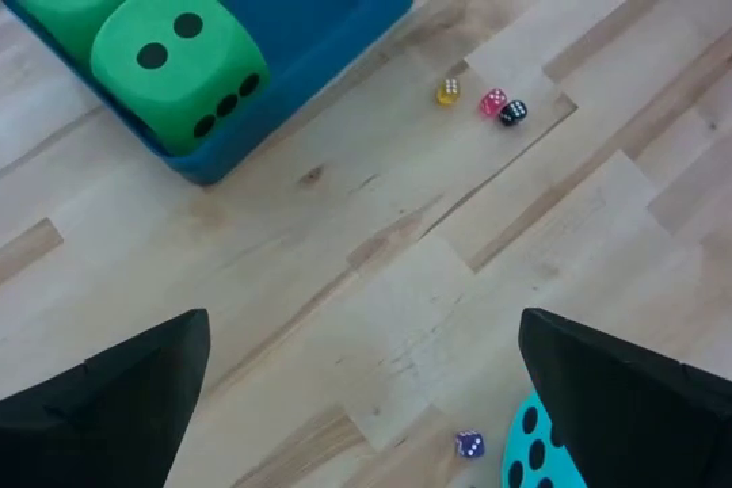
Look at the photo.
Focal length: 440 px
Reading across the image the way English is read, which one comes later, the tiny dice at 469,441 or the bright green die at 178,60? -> the tiny dice
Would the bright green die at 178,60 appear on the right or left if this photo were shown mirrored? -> right
